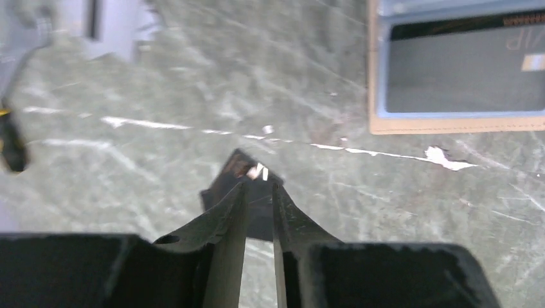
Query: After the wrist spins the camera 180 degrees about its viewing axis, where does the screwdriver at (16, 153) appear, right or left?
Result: right
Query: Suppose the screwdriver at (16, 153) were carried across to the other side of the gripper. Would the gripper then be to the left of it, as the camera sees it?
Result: yes
